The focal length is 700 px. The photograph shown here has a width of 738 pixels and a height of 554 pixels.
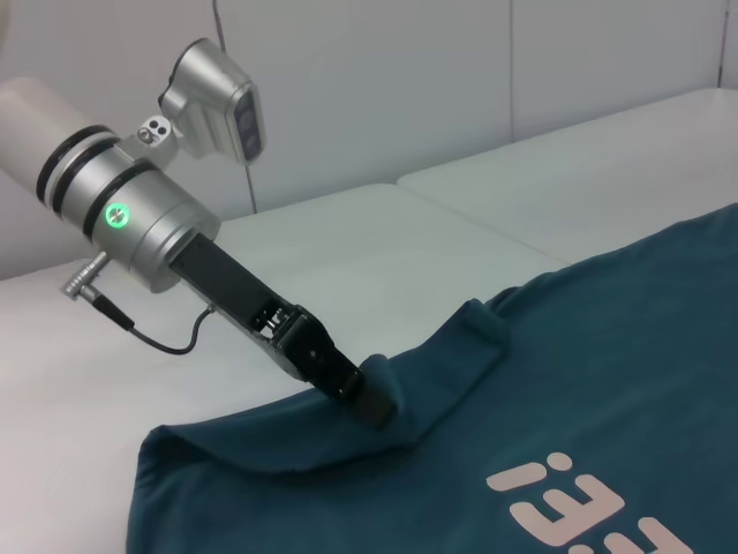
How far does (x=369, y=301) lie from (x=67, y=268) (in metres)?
0.357

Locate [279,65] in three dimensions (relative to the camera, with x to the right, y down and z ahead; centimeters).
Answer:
(-11.1, -24.8, 81.2)

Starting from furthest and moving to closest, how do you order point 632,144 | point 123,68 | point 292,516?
point 632,144
point 123,68
point 292,516

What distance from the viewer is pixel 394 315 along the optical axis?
22.78 inches

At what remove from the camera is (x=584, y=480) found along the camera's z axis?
1.263ft

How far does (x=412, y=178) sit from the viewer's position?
0.901 meters

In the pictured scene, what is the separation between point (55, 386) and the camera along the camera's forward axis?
0.538m

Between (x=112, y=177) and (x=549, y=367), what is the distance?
0.999ft

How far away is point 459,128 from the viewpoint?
95.2 cm

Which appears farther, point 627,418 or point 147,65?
point 147,65

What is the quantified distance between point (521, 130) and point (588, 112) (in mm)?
119

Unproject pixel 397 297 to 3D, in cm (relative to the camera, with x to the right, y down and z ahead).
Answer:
(1.9, 1.5, 60.8)

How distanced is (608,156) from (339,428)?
0.599m

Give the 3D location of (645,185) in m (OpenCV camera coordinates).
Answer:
(0.299, -0.105, 0.783)

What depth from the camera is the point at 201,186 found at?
0.822m

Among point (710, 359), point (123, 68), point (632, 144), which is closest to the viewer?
point (710, 359)

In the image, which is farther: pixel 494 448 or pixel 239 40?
pixel 239 40

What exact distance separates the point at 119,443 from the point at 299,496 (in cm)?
14.3

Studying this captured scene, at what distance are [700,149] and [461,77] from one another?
12.21 inches

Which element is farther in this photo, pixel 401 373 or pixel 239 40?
pixel 239 40

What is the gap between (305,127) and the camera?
2.793ft

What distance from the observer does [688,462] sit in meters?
0.388

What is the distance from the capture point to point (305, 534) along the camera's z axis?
0.372 metres
